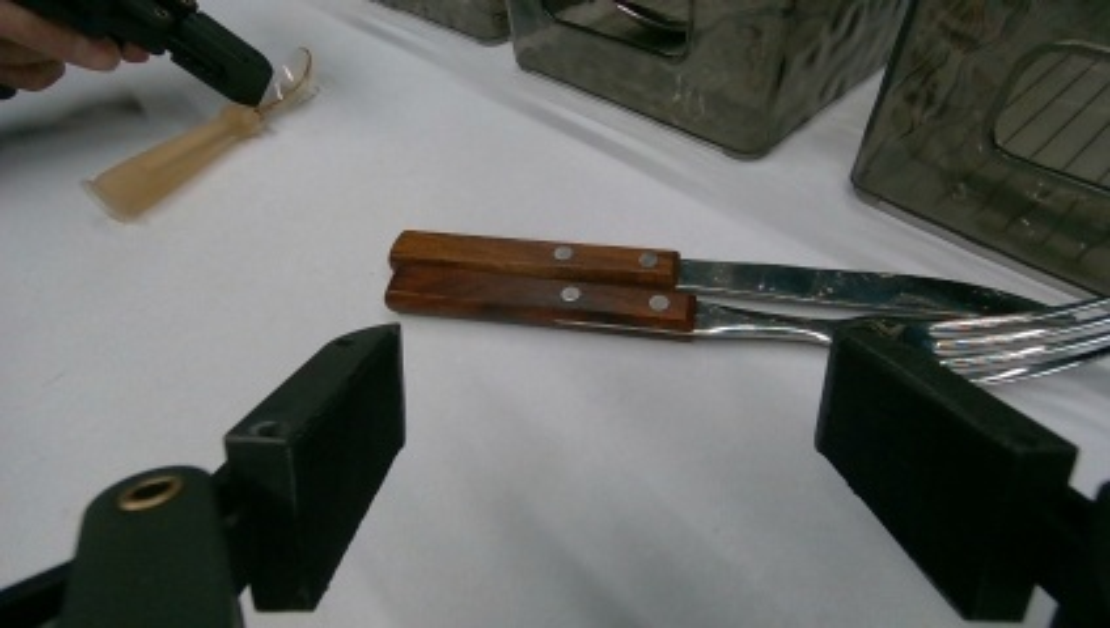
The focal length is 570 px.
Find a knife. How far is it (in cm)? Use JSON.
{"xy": [629, 268], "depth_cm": 17.6}
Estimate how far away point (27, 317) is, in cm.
21.1
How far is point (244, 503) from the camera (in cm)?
6.3
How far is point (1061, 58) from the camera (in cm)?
13.8
